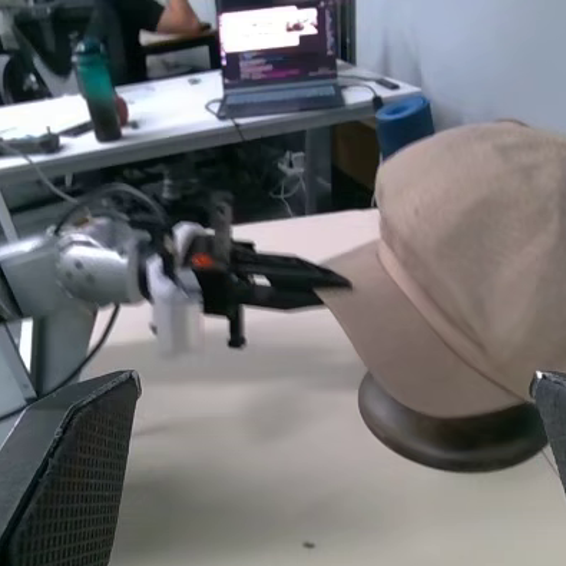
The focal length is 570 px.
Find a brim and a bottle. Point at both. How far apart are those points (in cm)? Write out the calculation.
Brim: at (393, 337), depth ≈ 38.8 cm
Bottle: at (90, 58), depth ≈ 112.2 cm
Gap across the image ≈ 70.7 cm
Depth gap = 112.2 − 38.8 = 73.4 cm
Total distance = √(gap across the image² + depth gap²) = √(70.7² + 73.4²) = 101.9 cm
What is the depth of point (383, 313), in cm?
39.5
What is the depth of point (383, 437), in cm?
43.4
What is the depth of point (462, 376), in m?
0.371
